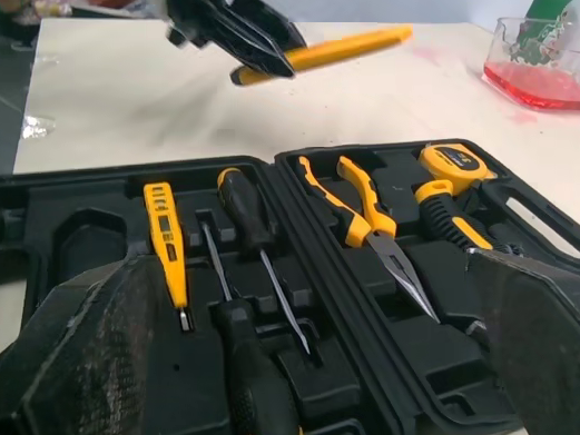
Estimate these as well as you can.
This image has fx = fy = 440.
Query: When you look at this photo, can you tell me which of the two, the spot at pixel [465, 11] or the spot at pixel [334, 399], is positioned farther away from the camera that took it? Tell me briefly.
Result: That would be the spot at pixel [465, 11].
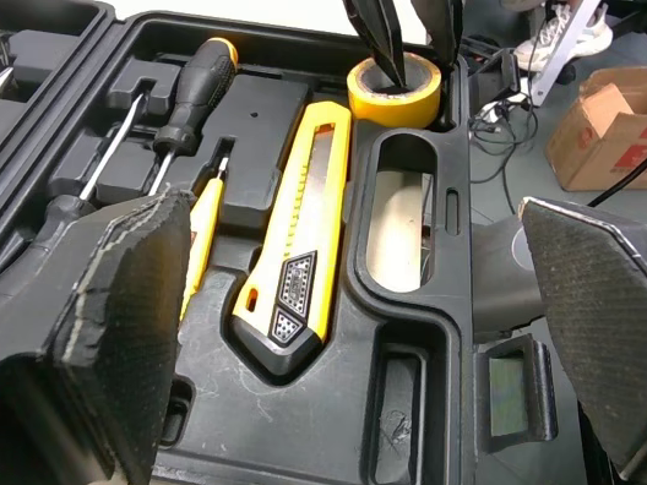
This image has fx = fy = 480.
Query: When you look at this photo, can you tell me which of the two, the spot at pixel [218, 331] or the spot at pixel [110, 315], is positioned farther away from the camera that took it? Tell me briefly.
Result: That would be the spot at pixel [218, 331].
